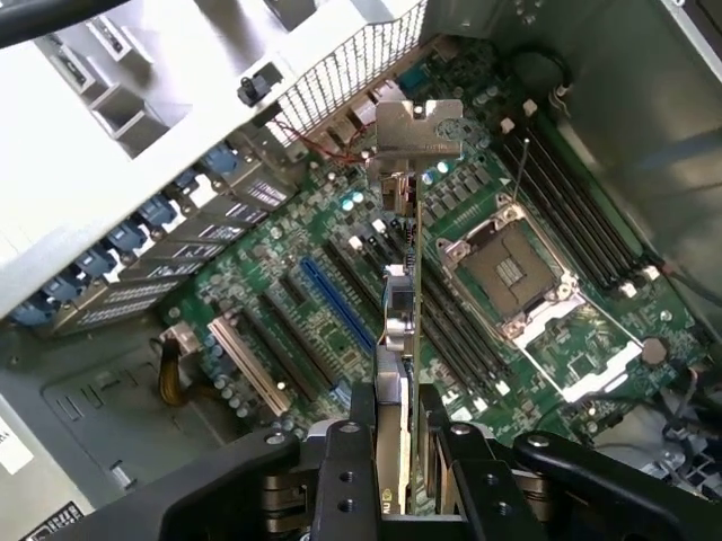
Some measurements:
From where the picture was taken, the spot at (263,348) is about 336 mm away.
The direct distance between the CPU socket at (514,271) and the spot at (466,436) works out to 243 mm.
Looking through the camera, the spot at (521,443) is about 102 mm away.
